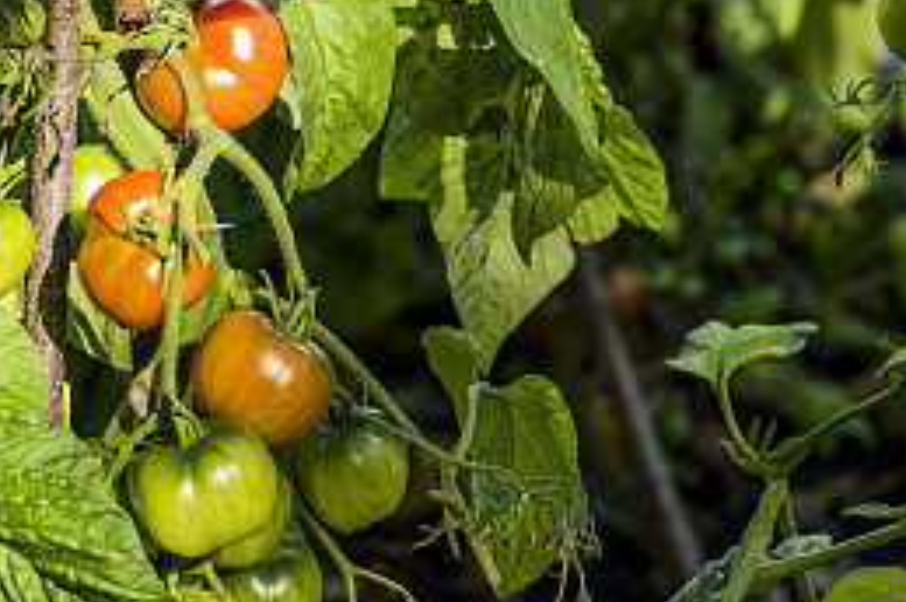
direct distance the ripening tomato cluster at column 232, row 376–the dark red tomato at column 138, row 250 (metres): 0.05
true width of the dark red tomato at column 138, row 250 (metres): 0.05
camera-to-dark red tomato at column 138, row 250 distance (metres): 1.31
